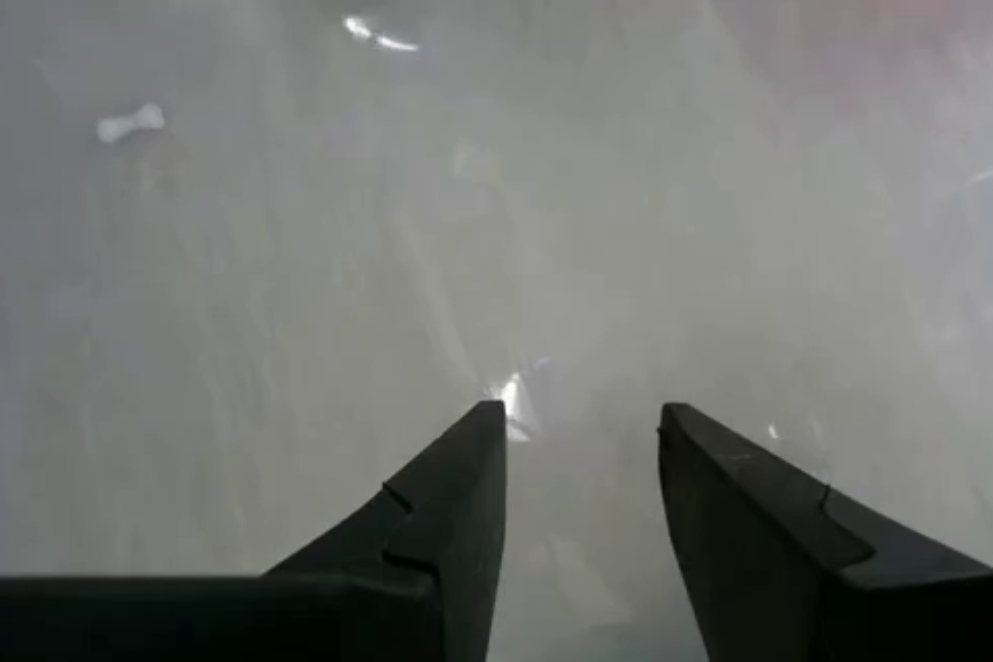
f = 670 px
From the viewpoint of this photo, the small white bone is 10.1 inches away.
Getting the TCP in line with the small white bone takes 6.8 inches left and 1.5 inches up.
